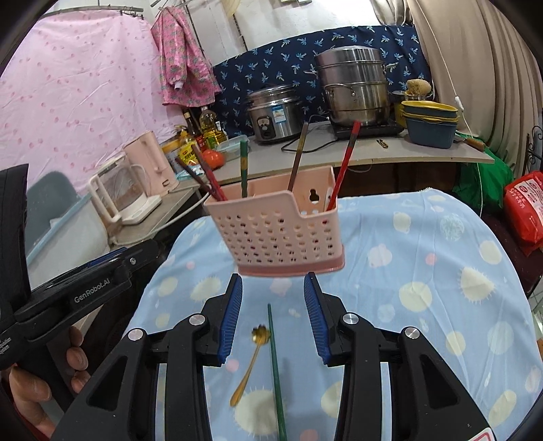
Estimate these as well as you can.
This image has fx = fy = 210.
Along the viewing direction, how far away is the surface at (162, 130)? 96.4 centimetres
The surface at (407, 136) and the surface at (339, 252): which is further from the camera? the surface at (407, 136)
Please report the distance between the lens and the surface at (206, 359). 6.4 centimetres
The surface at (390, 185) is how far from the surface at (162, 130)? 116.2 centimetres
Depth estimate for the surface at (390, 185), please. 69.0 centimetres
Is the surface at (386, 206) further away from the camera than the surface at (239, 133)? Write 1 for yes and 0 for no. 0
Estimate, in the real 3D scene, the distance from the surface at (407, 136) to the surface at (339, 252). 66.7 centimetres
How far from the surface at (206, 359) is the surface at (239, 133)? 135.7 centimetres
